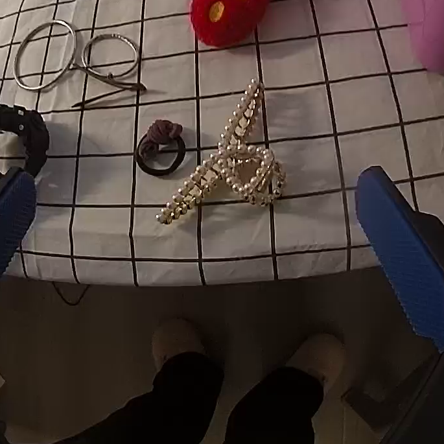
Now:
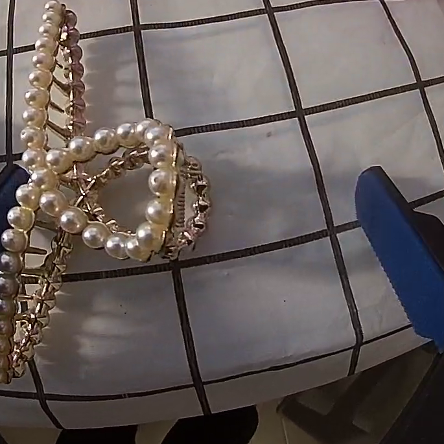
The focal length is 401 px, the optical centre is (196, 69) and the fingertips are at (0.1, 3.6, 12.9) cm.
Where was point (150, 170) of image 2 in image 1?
[258, 165]
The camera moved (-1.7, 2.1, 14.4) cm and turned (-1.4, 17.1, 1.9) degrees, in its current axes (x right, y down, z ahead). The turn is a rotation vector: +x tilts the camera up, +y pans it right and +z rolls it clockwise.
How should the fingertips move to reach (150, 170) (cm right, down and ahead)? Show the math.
Match in image 1: (258, 165)
Lens distortion: too large to triangulate
Estimated depth ≈ 11.2 cm
Right of the camera = (x - centre x) · depth / focal length = (150 - 196) · 11.2 / 401 = -1.3 cm
Down from the camera = (y - centre y) · depth / focal length = (170 - 69) · 11.2 / 401 = 2.8 cm
From the fingertips = (right, down, depth) - fingertips = (-1.3, 2.8, 11.2) - (0.1, 3.6, 12.9) = (-1.4, -0.8, -1.7) cm
Between the fingers? maybe
